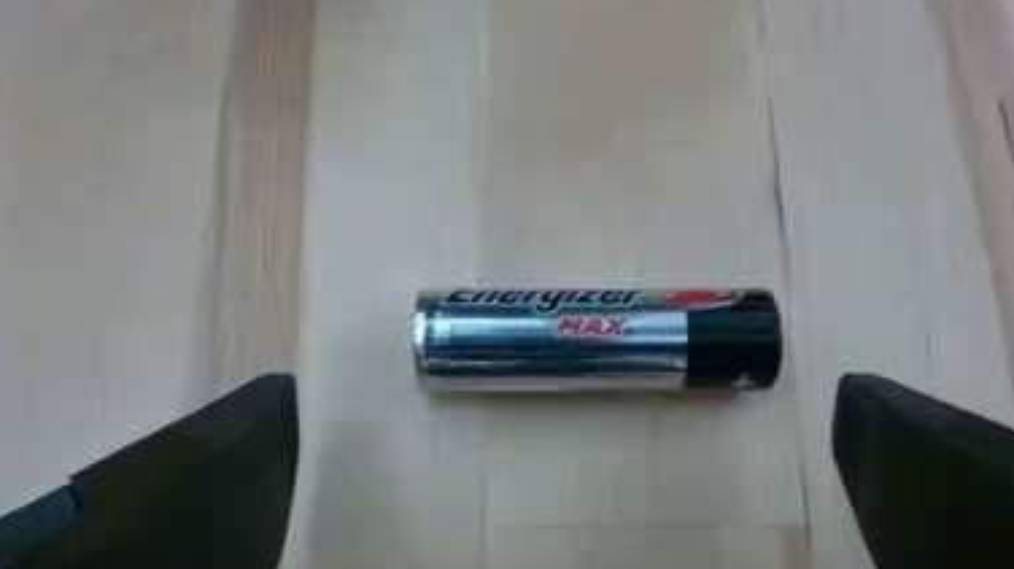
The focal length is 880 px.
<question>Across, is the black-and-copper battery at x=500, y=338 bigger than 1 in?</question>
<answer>no</answer>
